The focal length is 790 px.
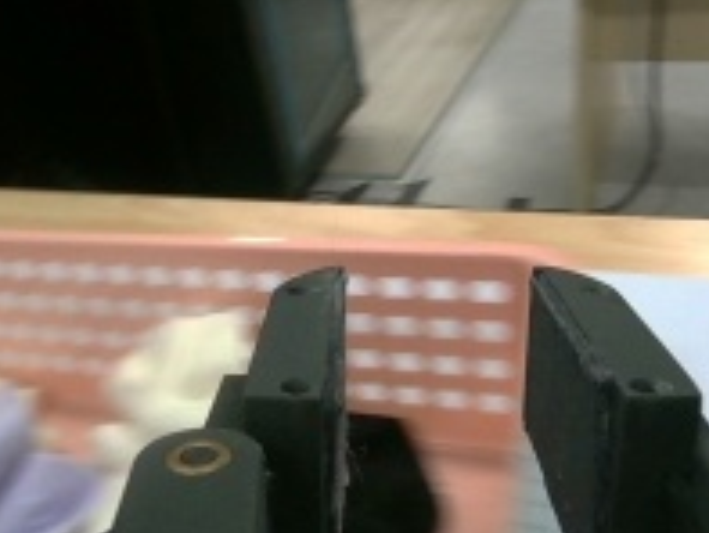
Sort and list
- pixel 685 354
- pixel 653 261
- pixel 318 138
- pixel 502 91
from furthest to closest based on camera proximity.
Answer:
pixel 502 91
pixel 318 138
pixel 653 261
pixel 685 354

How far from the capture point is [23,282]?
307 millimetres

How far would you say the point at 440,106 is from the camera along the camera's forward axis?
2210 mm

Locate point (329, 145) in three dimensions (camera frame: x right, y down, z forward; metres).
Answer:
(-0.062, -0.305, 2.001)

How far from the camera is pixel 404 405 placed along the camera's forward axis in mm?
281

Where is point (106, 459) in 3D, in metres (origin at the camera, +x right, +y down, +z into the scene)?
(-0.089, 0.069, 0.279)

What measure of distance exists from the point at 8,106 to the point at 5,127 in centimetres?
4.2

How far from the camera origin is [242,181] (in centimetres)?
165.2

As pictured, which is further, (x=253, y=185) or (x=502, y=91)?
(x=502, y=91)

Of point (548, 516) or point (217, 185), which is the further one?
point (217, 185)

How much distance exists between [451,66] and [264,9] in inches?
40.66

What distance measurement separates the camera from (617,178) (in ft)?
5.720

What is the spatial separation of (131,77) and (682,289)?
1.297 metres

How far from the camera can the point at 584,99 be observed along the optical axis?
1490mm

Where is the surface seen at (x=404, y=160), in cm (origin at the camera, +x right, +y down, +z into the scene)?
(12.8, -26.6, 197.5)

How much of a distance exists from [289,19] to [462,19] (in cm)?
125.7

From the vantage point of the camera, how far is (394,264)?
0.822ft

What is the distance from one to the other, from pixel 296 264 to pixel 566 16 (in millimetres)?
2612

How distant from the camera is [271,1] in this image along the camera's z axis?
5.204 ft

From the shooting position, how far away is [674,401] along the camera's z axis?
71 mm

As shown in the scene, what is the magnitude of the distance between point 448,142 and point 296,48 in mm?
490

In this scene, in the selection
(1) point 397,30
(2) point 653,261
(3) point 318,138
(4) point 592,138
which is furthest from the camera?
(1) point 397,30

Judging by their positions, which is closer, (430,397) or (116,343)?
(430,397)
